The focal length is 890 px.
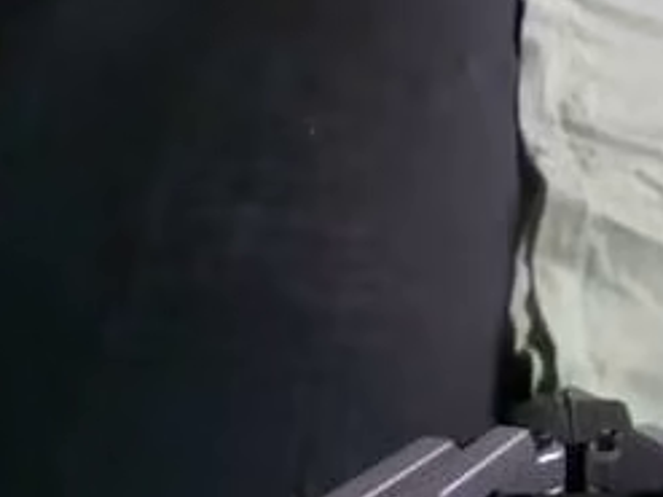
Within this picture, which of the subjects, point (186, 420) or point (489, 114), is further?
point (489, 114)

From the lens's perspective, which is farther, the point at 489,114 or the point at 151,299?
the point at 489,114

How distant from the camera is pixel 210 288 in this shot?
0.847 ft

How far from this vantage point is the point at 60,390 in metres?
0.23

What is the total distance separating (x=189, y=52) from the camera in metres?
0.35

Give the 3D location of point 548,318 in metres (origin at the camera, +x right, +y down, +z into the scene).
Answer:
(0.064, 0.021, 0.256)

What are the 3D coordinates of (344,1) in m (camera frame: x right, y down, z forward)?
(0.007, -0.110, 0.396)

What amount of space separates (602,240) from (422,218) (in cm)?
6.1

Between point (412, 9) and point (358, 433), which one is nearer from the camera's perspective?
point (358, 433)

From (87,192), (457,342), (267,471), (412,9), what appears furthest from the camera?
(412,9)

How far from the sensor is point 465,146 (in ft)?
1.06

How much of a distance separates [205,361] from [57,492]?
46mm

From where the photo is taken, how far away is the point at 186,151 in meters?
0.30

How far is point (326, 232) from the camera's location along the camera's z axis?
280 millimetres

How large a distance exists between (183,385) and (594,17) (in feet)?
0.92

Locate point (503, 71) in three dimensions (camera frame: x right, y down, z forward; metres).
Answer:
(0.073, -0.075, 0.368)

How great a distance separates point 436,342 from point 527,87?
0.484 feet

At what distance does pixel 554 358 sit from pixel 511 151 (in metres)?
0.10

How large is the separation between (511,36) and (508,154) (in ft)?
0.30

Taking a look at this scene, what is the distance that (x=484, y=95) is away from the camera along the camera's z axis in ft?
1.15

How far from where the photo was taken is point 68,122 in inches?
12.11

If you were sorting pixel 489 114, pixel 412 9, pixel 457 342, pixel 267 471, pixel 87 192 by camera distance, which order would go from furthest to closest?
pixel 412 9 → pixel 489 114 → pixel 87 192 → pixel 457 342 → pixel 267 471

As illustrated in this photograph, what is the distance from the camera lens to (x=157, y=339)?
243mm
